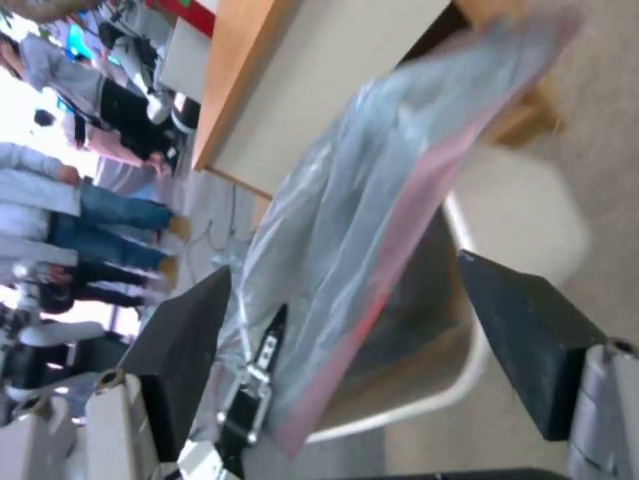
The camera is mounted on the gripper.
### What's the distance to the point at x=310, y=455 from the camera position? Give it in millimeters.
Its depth is about 820 millimeters.

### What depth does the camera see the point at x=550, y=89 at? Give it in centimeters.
Roughly 51.7 centimeters.

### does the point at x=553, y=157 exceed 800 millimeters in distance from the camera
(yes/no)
No.

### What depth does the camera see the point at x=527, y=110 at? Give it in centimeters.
About 50.7 centimeters.

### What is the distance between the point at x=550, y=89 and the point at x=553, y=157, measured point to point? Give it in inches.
Around 3.5 inches.

